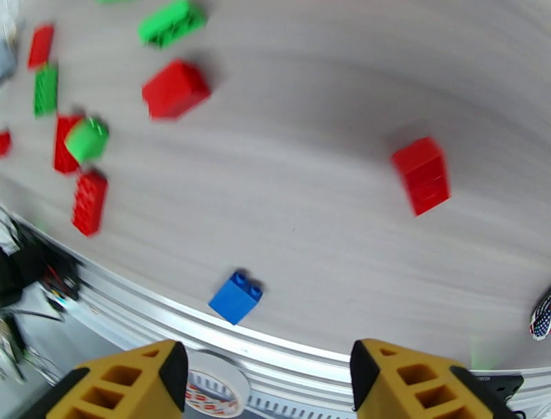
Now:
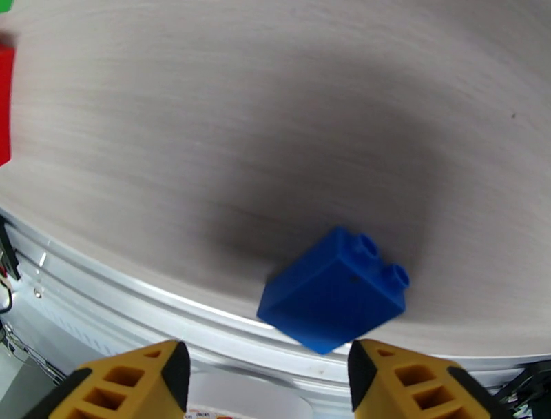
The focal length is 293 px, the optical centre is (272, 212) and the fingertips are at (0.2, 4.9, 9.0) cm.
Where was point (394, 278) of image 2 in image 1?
[253, 291]
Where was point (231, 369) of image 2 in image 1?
[205, 351]
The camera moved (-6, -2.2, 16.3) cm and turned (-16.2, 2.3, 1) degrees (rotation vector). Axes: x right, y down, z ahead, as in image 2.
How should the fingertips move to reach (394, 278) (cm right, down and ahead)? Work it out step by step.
Match in image 1: (253, 291)
Lens distortion: too large to triangulate
Depth by eye: about 7.9 cm
Right of the camera: about 3.6 cm
Down from the camera: about 1.9 cm
From the fingertips = (right, down, depth) - fingertips = (3.6, 1.9, 7.9) - (0.2, 4.9, 9.0) = (3.4, -3.0, -1.1) cm
If I closed now, would that point be between the fingertips? no
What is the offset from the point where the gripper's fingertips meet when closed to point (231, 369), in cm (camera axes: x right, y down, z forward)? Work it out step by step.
Match in image 1: (205, 351)
Lens distortion: too large to triangulate
Depth by eye: about 14.8 cm
Right of the camera: about -2.4 cm
Down from the camera: about 9.0 cm
From the fingertips = (right, down, depth) - fingertips = (-2.4, 9.0, 14.8) - (0.2, 4.9, 9.0) = (-2.6, 4.1, 5.8) cm
If I closed now, would that point be between the fingertips? no
